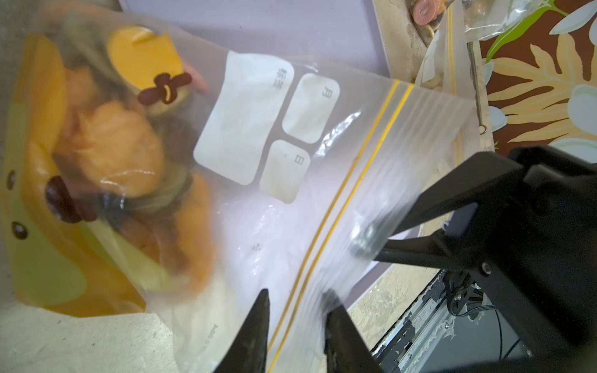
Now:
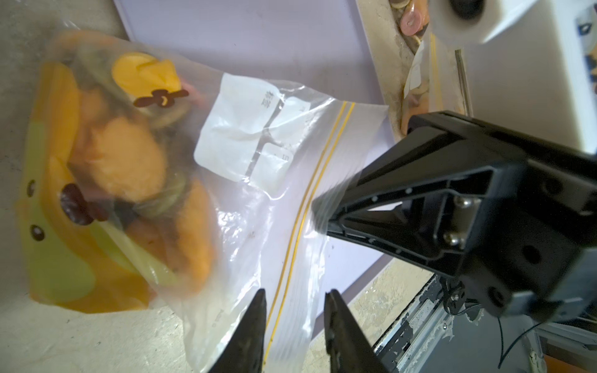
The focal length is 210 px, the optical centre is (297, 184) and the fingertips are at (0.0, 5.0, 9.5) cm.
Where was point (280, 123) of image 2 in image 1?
[296, 114]
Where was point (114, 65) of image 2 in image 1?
[107, 40]
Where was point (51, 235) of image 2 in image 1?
[34, 234]
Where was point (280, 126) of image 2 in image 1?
[296, 118]
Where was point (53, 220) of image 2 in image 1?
[36, 217]
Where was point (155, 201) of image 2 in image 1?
[151, 198]
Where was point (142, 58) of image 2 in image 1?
[138, 33]
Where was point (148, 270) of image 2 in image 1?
[139, 277]
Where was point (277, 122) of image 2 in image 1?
[292, 112]
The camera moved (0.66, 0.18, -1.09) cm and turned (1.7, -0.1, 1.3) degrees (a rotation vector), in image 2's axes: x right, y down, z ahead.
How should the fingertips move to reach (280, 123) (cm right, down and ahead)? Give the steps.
In image 1: (296, 114)
Lens distortion: small
With the camera's turn undone = (296, 114) rotated by (-1.7, 0.1, -1.3) degrees = (295, 121)
Disparity in x = 295 - 280 = 15 px
Pixels from centre = 295 - 297 = -2 px
Depth = (focal length * move right - pixels from centre * move ahead) / disparity = (210 * 0.66 - (-2) * (-1.09)) / 15 = (138.6 - 2.18) / 15 = 136.42 / 15 = 9.1 cm
Right of the camera ≈ -0.7 cm
Down from the camera ≈ -2.5 cm
From the fingertips = (right, down, depth) - fingertips = (-0.7, -2.5, 9.1) - (0.0, 5.0, 9.5) = (-0.7, -7.5, -0.4) cm
Between the fingers? no
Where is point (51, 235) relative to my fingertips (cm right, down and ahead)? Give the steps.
In image 1: (34, 234)
Lens distortion: small
With the camera's turn undone = (34, 234) rotated by (-1.7, 0.1, -1.3) degrees = (34, 247)
Disparity in x = 34 - 51 = -17 px
Pixels from centre = 34 - 297 = -263 px
Depth = (focal length * move right - pixels from centre * move ahead) / disparity = (210 * 0.66 - (-263) * (-1.09)) / (-17) = (138.6 - 286.67) / (-17) = -148.07 / (-17) = 8.7 cm
Right of the camera ≈ -10.3 cm
Down from the camera ≈ 2.0 cm
From the fingertips = (right, down, depth) - fingertips = (-10.3, 2.0, 8.7) - (0.0, 5.0, 9.5) = (-10.3, -3.0, -0.8) cm
Between the fingers? no
